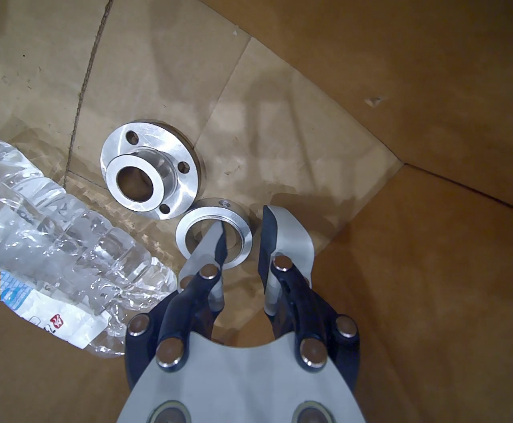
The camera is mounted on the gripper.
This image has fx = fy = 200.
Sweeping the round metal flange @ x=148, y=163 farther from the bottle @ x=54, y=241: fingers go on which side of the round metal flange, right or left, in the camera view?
left
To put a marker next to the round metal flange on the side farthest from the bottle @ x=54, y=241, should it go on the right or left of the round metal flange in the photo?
right
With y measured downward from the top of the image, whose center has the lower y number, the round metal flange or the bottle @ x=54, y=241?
the round metal flange
